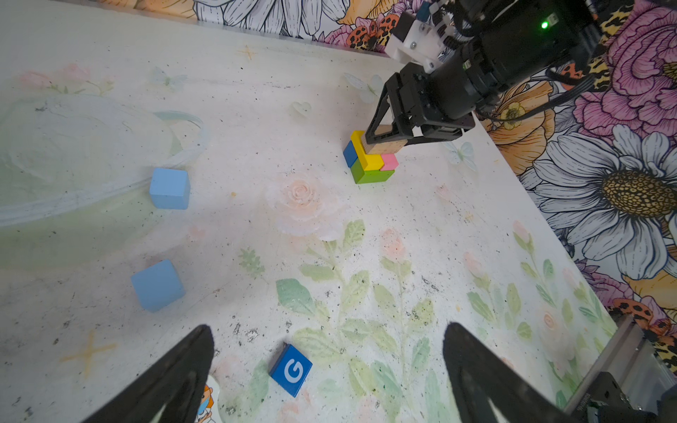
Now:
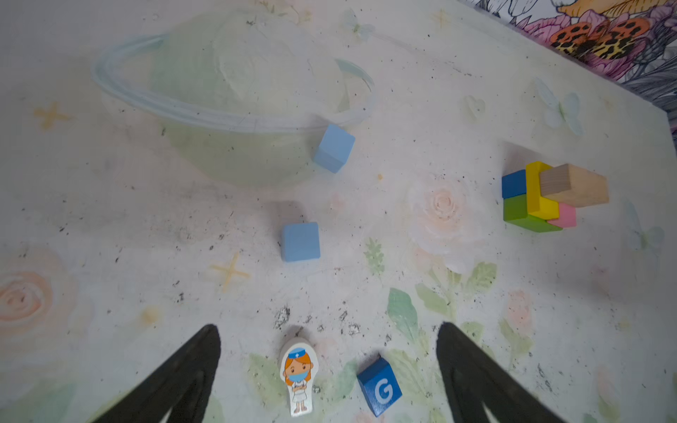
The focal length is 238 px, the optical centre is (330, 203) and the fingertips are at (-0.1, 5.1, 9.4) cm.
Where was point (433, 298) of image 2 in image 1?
[318, 270]
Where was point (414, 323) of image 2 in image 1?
[308, 299]
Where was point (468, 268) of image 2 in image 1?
[340, 232]
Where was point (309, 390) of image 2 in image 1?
[215, 415]
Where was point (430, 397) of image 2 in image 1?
[344, 351]
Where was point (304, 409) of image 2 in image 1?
out of view
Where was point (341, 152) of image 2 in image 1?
[177, 189]
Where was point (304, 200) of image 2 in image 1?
[158, 246]
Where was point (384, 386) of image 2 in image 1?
[292, 366]
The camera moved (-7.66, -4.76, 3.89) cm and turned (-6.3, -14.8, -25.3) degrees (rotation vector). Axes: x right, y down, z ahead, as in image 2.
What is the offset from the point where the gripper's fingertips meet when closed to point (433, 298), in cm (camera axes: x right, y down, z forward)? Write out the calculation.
Same point in image 1: (318, 270)
Lens distortion: small
Without the rotation = (318, 270) rotated by (6.3, 14.8, 25.3) degrees = (356, 246)
Parallax in x = 356 - 433 = -77 px
Pixels from centre = 356 - 330 = 26 px
Depth = (focal length × move right - pixels from centre × move ahead) / parallax = (238 × (-7.66) - 26 × 3.89) / (-77) = (-1823.08 - 101.14) / (-77) = -1924.22 / (-77) = 25.0 cm
Right of the camera ≈ 10.8 cm
Down from the camera ≈ 9.3 cm
From the fingertips = (right, down, depth) - fingertips = (10.8, 9.3, 25.0) - (-0.1, 5.1, 9.4) = (10.9, 4.2, 15.6) cm
Between the fingers? no
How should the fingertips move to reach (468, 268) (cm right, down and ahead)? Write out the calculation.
Same point in image 1: (340, 232)
Lens distortion: small
Without the rotation = (340, 232) rotated by (6.3, 14.8, 25.3) degrees = (393, 222)
Parallax in x = 393 - 468 = -75 px
Pixels from centre = 393 - 330 = 63 px
Depth = (focal length × move right - pixels from centre × move ahead) / parallax = (238 × (-7.66) - 63 × 3.89) / (-75) = (-1823.08 - 245.07) / (-75) = -2068.15 / (-75) = 27.6 cm
Right of the camera ≈ 16.2 cm
Down from the camera ≈ 7.0 cm
From the fingertips = (right, down, depth) - fingertips = (16.2, 7.0, 27.6) - (-0.1, 5.1, 9.4) = (16.3, 1.9, 18.2) cm
Between the fingers? no
